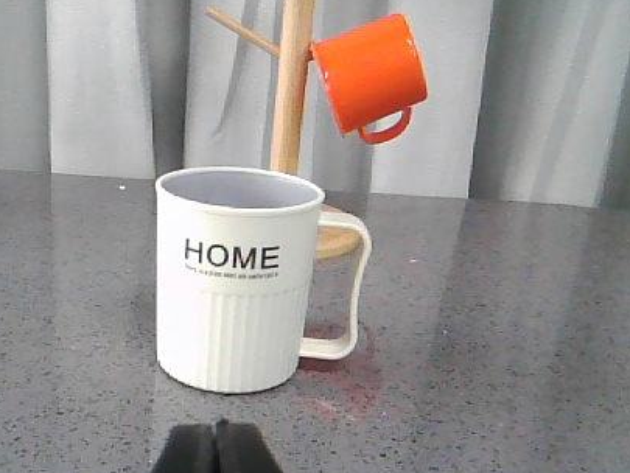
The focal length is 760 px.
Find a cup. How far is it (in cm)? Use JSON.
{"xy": [235, 226], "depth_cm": 34.1}
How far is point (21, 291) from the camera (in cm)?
49.0
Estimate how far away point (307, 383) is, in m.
0.396
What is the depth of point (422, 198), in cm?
74.6
